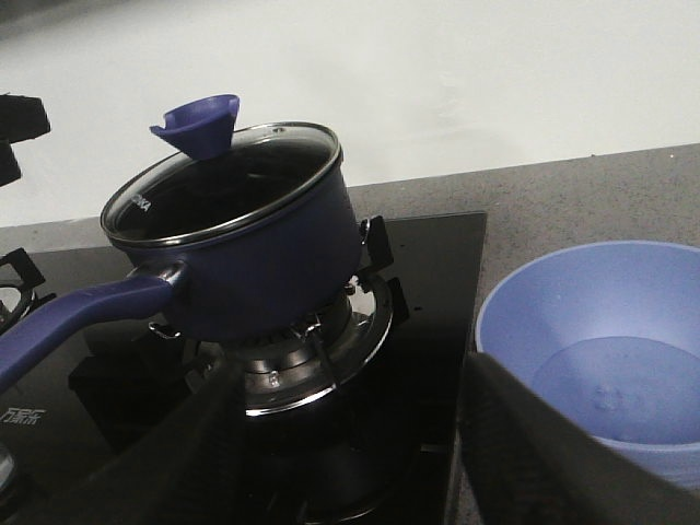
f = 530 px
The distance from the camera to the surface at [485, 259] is 47.5 cm.
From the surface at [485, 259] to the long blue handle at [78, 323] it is 33.1 cm.
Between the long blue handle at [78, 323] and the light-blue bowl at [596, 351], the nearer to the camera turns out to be the long blue handle.
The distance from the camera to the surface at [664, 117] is 54.4 cm.
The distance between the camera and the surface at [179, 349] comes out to 42.1 cm.
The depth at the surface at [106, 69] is 65.6 cm.
